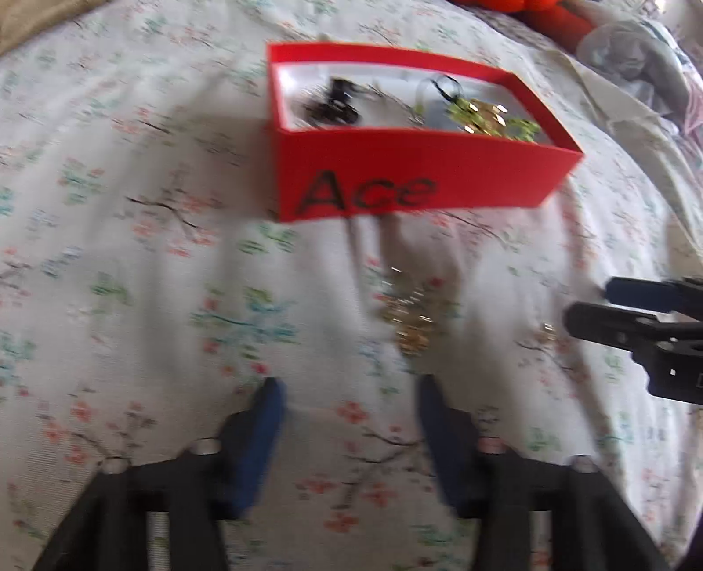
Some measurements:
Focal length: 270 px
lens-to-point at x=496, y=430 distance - 0.121 m
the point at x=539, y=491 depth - 0.053 m
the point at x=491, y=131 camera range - 0.142 m
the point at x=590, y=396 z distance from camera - 0.137 m
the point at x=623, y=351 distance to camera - 0.158 m
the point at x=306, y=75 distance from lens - 0.155 m
